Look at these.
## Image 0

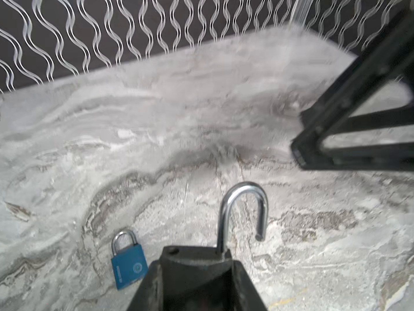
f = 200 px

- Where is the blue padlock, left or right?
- left
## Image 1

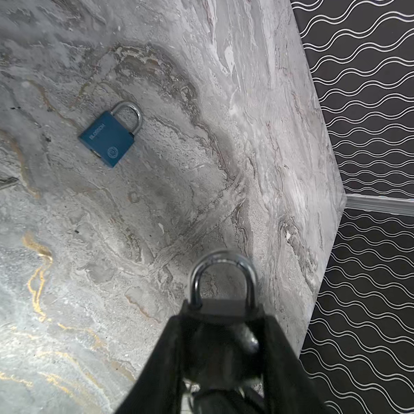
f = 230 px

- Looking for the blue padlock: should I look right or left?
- left
